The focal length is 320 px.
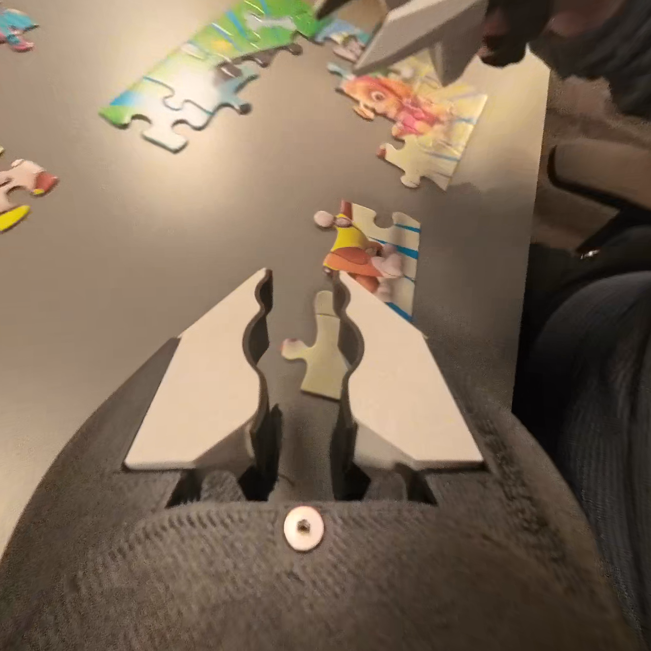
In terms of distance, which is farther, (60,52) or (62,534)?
(60,52)

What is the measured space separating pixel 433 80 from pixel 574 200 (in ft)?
4.610

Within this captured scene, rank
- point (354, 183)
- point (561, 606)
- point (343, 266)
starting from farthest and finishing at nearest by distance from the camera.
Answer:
point (354, 183), point (343, 266), point (561, 606)

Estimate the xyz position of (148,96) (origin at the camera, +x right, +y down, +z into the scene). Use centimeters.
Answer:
(-12.5, -16.3, 21.2)

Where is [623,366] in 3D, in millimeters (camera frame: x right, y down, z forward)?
(194, 25, 227)

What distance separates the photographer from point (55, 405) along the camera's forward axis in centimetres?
14.7

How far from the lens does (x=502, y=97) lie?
29.9 cm

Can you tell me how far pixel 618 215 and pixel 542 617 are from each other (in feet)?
1.930

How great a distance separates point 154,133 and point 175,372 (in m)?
0.202

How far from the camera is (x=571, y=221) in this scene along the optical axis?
4.238ft

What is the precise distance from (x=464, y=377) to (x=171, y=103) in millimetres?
259

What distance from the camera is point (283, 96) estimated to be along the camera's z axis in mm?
242

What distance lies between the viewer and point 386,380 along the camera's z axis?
0.084 meters

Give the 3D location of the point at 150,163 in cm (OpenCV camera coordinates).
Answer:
(-11.4, -10.6, 19.7)

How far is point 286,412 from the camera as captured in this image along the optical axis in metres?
0.170

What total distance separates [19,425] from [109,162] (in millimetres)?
156

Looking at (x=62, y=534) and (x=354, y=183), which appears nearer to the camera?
(x=62, y=534)

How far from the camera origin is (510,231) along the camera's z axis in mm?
247

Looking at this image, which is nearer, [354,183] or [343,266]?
[343,266]

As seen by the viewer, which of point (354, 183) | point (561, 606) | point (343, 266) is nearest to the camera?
point (561, 606)

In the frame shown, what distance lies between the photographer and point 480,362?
20.6cm

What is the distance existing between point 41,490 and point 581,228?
65.40 inches

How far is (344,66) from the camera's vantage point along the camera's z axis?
0.878 ft
